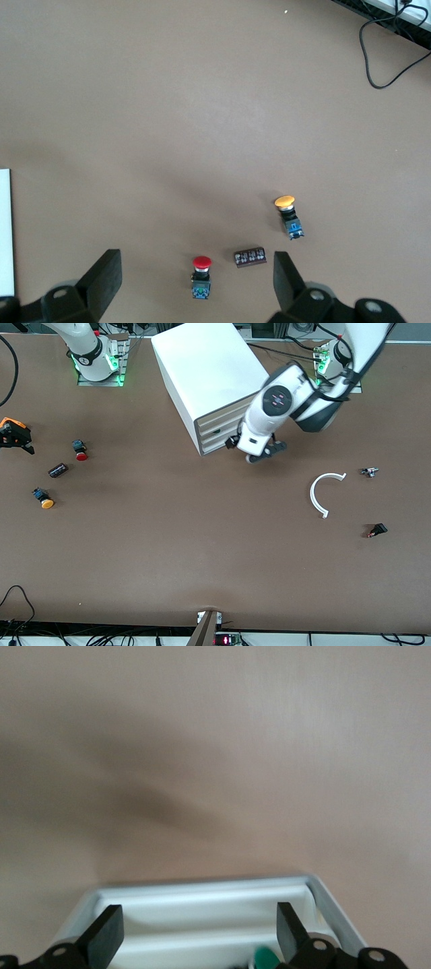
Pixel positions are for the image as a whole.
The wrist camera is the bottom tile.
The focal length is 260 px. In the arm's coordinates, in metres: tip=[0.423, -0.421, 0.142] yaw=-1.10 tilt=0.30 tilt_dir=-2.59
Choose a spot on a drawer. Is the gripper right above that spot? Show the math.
Drawer: pixel (202, 888)
Going straight down, the gripper lands at: (204, 815)
Offset right in the picture ≈ -0.006 m
Offset up in the picture ≈ -0.087 m
Picture right, in the arm's axes = (cos(yaw), sin(yaw)) = (cos(-1.10), sin(-1.10)) = (0.454, -0.891)
Picture up, in the arm's axes = (-sin(yaw), cos(yaw)) = (0.891, 0.454)
Move = offset right · picture right + offset up · picture up = -0.006 · (0.454, -0.891) + (-0.087) · (0.891, 0.454) = (-0.080, -0.034) m
Target = tip + move = (0.423, -0.421) + (-0.080, -0.034) = (0.343, -0.455) m
Length of the move = √((-0.080)² + (-0.034)²) = 0.087 m
Lined up (within 0.02 m)? 0.087 ≥ 0.02, so no
